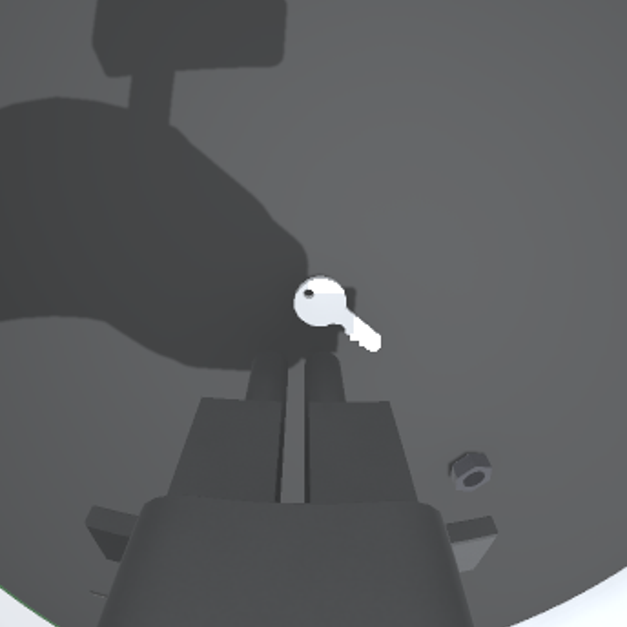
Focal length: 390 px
what is distance of the nut at pixel (469, 465) to the camera
Measure in cm.
Answer:
18.1
Report the depth value at the point at (545, 148). Measure in cm.
Answer:
12.1
Depth ordering question: the point at (564, 447) in front of the key at pixel (332, 310) relative to the camera? Answer yes or no.
Answer:
no
camera to the point at (144, 19) distance pls
Measure in cm.
Answer:
9.6
Need the closer of the point at (243, 42) and the point at (569, 505) to the camera.
Answer:
point at (243, 42)
how far away is the point at (533, 195) from the camera in this shot
Measure in cm.
Answer:
12.9
